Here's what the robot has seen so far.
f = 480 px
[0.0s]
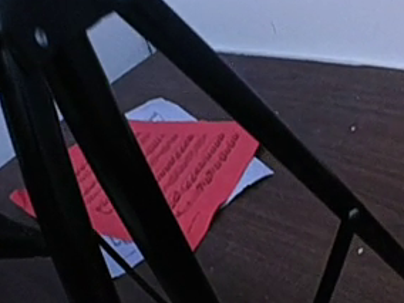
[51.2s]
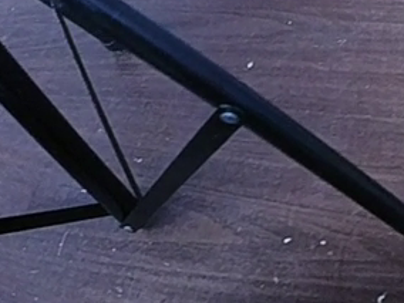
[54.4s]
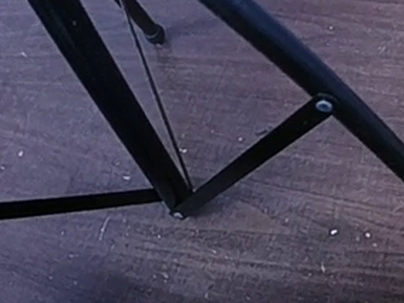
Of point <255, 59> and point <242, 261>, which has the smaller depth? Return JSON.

{"result": "point <242, 261>"}

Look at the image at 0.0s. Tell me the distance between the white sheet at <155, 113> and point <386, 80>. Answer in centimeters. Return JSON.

{"result_cm": 32.6}

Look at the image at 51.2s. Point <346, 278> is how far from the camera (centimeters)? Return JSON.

{"result_cm": 25.7}

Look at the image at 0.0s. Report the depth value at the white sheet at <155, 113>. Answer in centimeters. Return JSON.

{"result_cm": 70.1}

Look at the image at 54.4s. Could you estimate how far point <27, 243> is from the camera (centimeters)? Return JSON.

{"result_cm": 35.8}

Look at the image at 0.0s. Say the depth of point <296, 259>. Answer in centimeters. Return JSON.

{"result_cm": 39.9}

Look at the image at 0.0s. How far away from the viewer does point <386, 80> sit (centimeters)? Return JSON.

{"result_cm": 57.7}

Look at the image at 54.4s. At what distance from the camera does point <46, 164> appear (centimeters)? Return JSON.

{"result_cm": 40.2}

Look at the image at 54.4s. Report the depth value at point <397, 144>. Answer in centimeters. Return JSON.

{"result_cm": 19.5}

